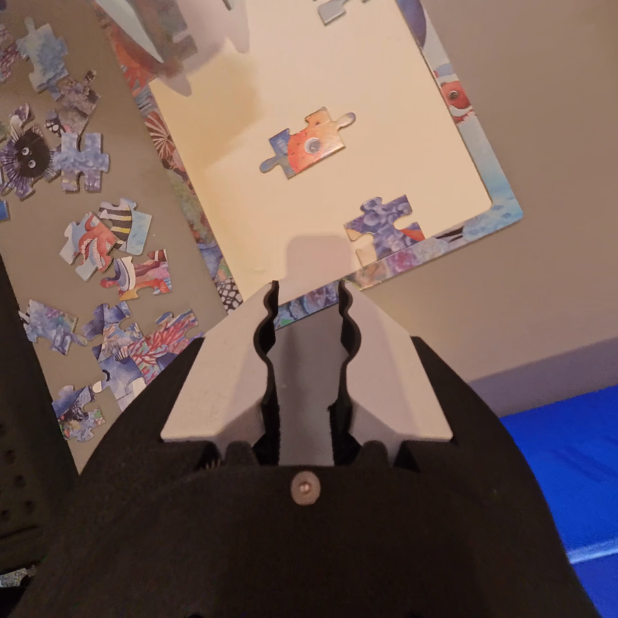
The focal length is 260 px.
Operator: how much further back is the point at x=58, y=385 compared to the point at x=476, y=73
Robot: Approximately 4.6cm
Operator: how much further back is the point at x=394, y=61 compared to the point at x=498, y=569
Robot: Approximately 14.1cm
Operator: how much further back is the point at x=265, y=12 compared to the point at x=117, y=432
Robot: Approximately 13.0cm
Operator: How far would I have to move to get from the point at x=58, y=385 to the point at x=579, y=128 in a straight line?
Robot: Approximately 43.2cm
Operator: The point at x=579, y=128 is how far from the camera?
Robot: Approximately 16.8cm
